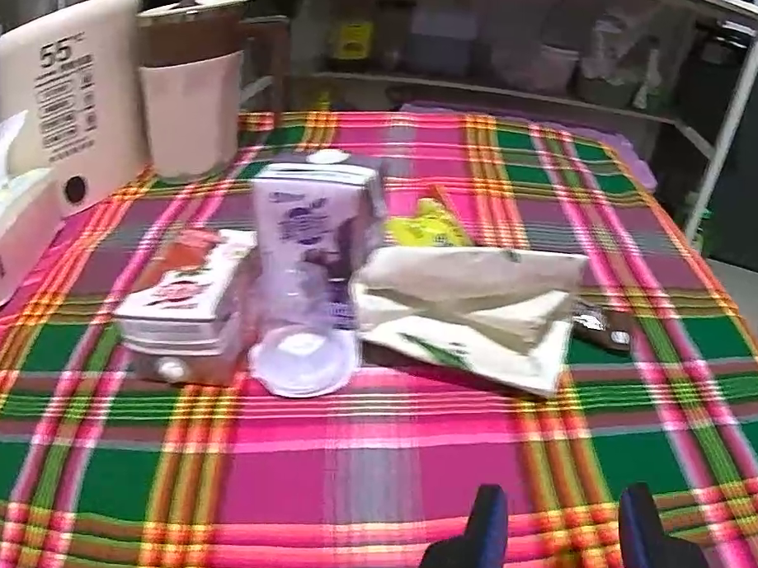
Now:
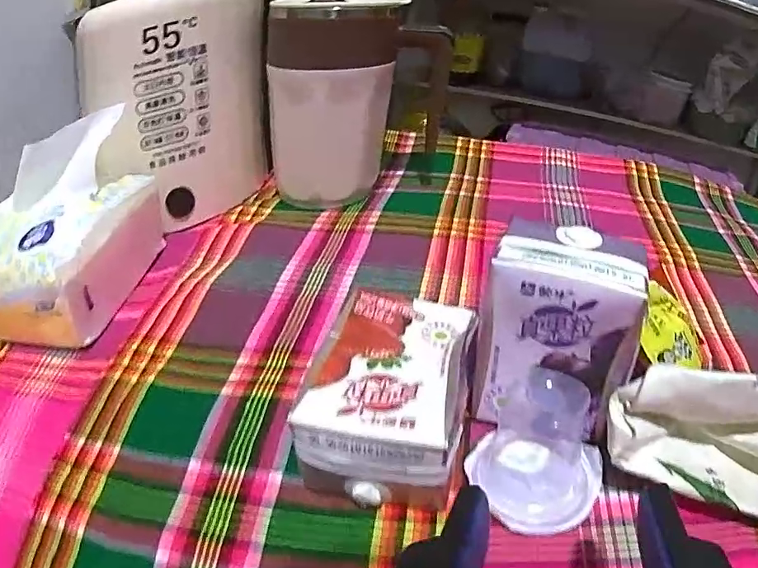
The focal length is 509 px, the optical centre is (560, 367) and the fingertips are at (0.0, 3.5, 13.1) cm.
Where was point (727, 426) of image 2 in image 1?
[469, 302]
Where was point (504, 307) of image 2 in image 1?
[265, 216]
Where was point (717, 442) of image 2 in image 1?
[468, 321]
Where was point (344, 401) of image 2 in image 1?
[153, 298]
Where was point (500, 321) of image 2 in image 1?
[265, 229]
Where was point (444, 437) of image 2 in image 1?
[217, 315]
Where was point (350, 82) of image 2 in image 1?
[203, 73]
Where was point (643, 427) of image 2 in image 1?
[380, 303]
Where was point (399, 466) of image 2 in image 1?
[185, 340]
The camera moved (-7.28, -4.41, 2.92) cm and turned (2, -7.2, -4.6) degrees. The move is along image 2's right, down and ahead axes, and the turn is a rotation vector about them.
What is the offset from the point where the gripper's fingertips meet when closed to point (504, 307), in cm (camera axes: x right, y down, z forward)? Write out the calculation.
In image 1: (265, 216)
Lens distortion: too large to triangulate
Estimated depth ≈ 16.0 cm
Right of the camera = (x − centre x) × depth / focal length = (504 − 560) × 16.0 / 509 = -1.8 cm
Down from the camera = (y − centre y) × depth / focal length = (307 − 367) × 16.0 / 509 = -1.9 cm
Offset = (right, down, depth) − fingertips = (-1.8, -1.9, 16.0) − (0.0, 3.5, 13.1) = (-1.8, -5.4, 2.9) cm
Between the fingers? no
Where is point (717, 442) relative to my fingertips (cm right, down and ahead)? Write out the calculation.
In image 1: (468, 321)
Lens distortion: small
Corrected for the turn = (468, 321) rotated by (-2, 7.2, 4.6) degrees = (536, 335)
Parallax in x = 536 − 717 = -181 px
Pixels from centre = 536 − 560 = -24 px
Depth = (focal length × move right − pixels from centre × move ahead) / parallax = (509 × (-7.28) − (-24) × 2.92) / (-181) = (-3705.52 − (-70.08)) / (-181) = -3635.44 / (-181) = 20.1 cm
Right of the camera ≈ 6.5 cm
Down from the camera ≈ 3.1 cm
Offset = (right, down, depth) − fingertips = (6.5, 3.1, 20.1) − (0.0, 3.5, 13.1) = (6.5, -0.4, 7.0) cm
Between the fingers? no
